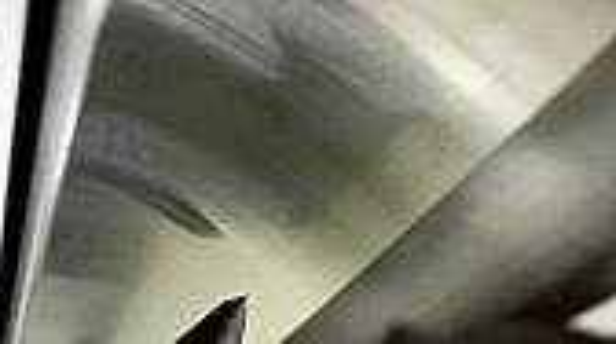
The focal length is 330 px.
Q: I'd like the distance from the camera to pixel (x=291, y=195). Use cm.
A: Roughly 24.5 centimeters
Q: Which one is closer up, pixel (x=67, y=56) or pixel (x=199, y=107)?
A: Pixel (x=67, y=56)
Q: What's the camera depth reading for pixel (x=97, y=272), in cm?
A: Roughly 24.7 centimeters
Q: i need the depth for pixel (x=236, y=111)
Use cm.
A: Roughly 17.8 centimeters
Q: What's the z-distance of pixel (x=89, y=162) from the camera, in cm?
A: Roughly 16.4 centimeters
